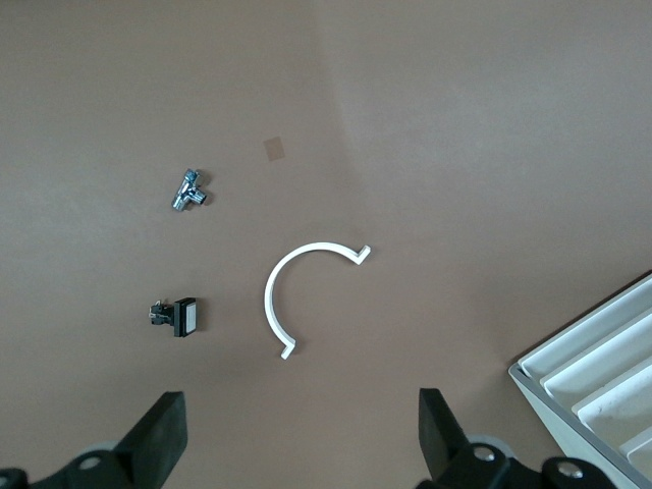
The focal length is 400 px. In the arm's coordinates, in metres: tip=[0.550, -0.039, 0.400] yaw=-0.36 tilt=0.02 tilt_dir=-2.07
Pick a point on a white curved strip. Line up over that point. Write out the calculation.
White curved strip: pixel (316, 247)
Spot straight below the gripper: (323, 261)
Offset right in the picture ≈ -0.009 m
Offset up in the picture ≈ 0.022 m
Picture right, in the arm's axes = (cos(yaw), sin(yaw)) = (cos(-0.36), sin(-0.36)) = (0.936, -0.352)
Picture up, in the arm's axes = (-sin(yaw), cos(yaw)) = (0.352, 0.936)
Move = offset right × picture right + offset up × picture up = -0.009 × (0.936, -0.352) + 0.022 × (0.352, 0.936) = (-0.001, 0.024) m
New position = tip + move = (0.550, -0.039) + (-0.001, 0.024) = (0.549, -0.015) m
Distance to move = √((-0.001)² + 0.024²) = 0.024 m
Lined up before moving (within 0.02 m)? 0.024 ≥ 0.02, so no
